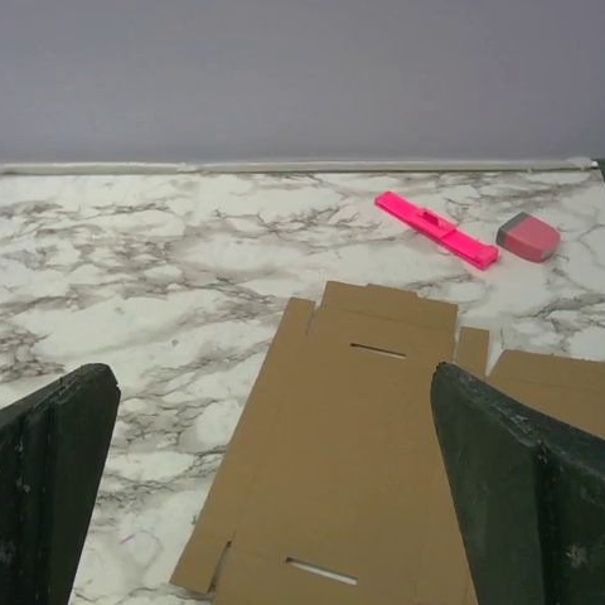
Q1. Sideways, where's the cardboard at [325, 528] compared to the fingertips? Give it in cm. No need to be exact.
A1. right by 3

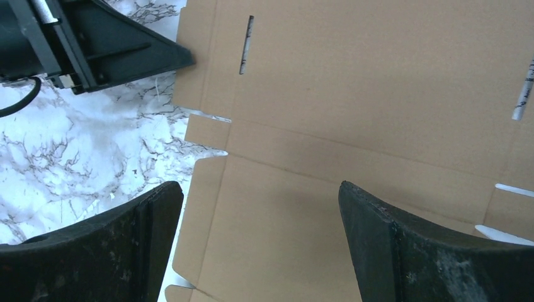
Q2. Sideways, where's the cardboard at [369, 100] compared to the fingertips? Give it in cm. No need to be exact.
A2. right by 8

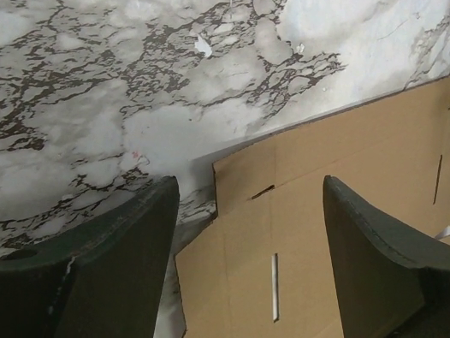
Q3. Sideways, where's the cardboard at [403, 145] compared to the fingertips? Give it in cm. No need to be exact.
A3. right by 11

